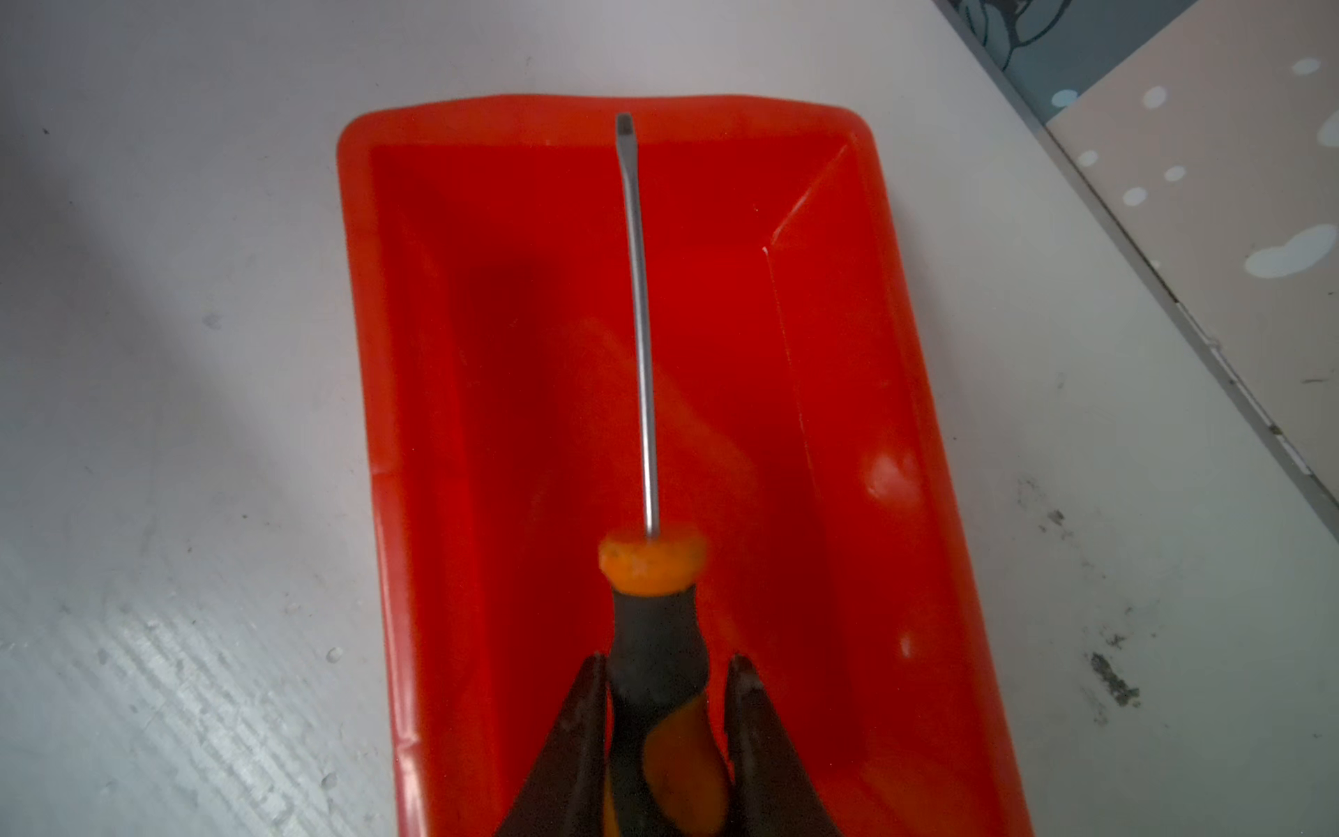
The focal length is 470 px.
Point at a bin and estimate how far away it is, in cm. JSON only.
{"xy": [906, 363], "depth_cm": 12.2}
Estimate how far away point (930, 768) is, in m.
0.13
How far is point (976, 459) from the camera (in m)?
0.19
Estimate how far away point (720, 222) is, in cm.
15.7
